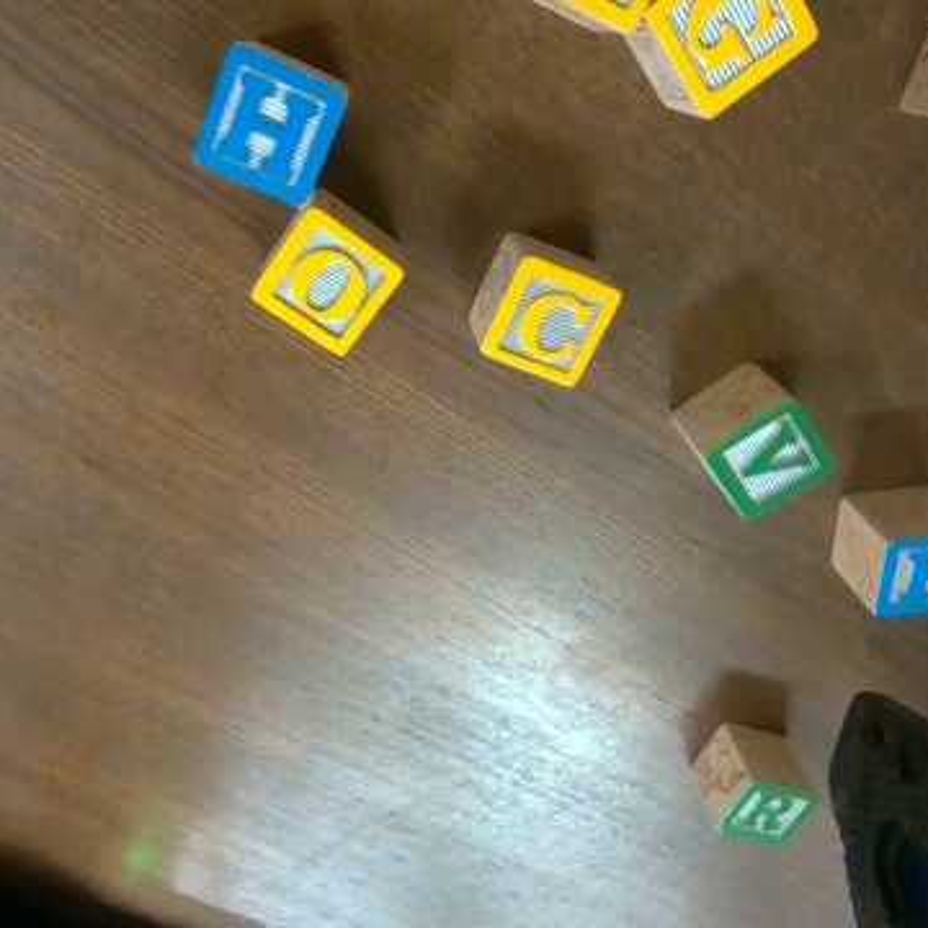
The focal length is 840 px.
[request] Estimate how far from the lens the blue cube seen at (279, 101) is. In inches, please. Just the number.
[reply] 7.9
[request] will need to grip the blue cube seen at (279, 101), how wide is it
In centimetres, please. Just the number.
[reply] 2.9
